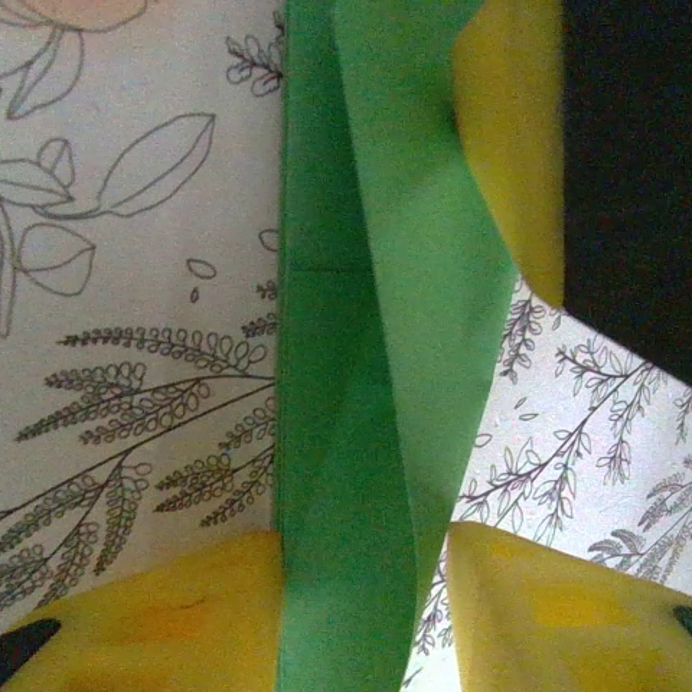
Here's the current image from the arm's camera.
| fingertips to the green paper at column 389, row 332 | 3.7 centimeters. |
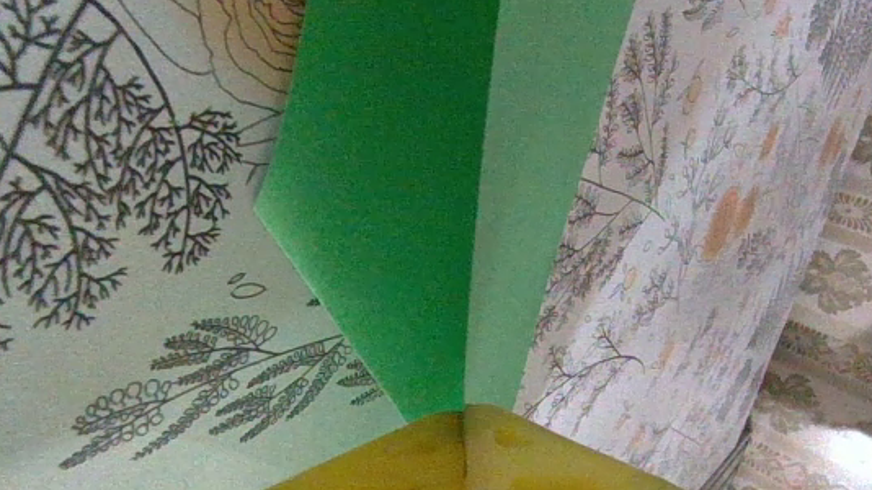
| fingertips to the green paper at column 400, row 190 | 3.8 centimeters. |
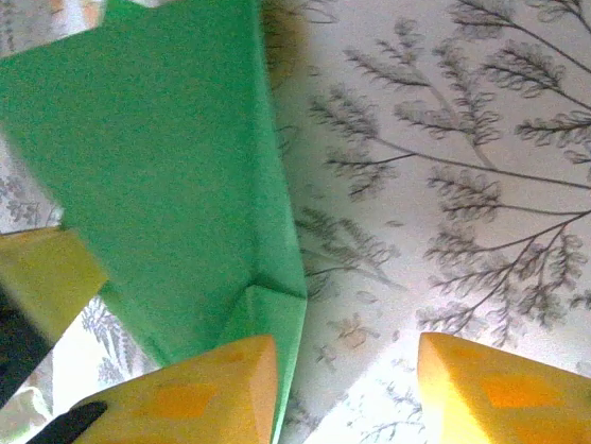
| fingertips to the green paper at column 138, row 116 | 8.6 centimeters. |
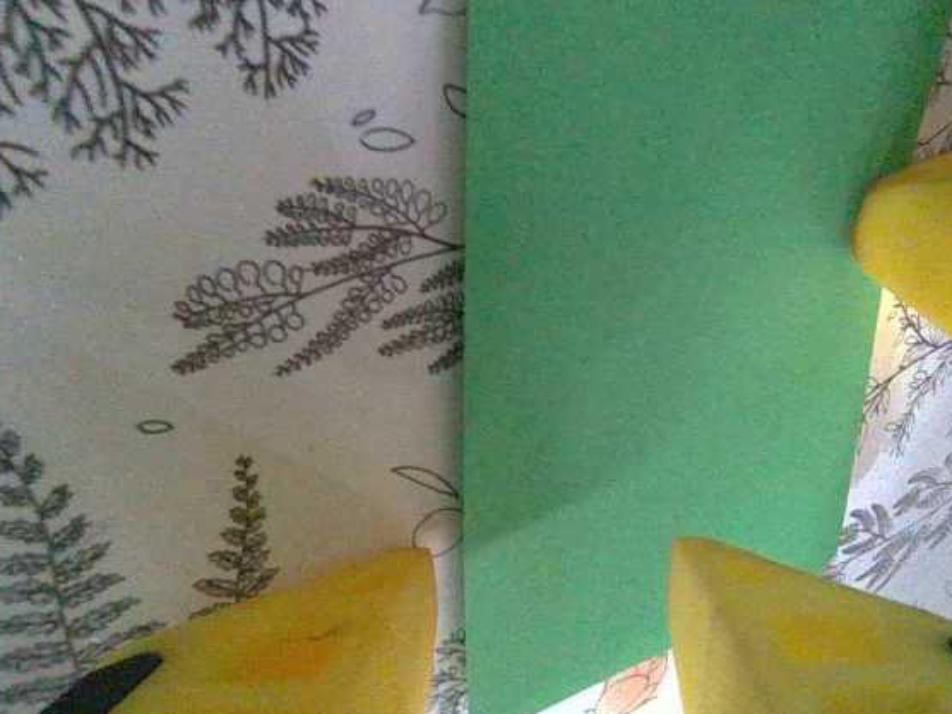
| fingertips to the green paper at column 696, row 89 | 7.2 centimeters. |
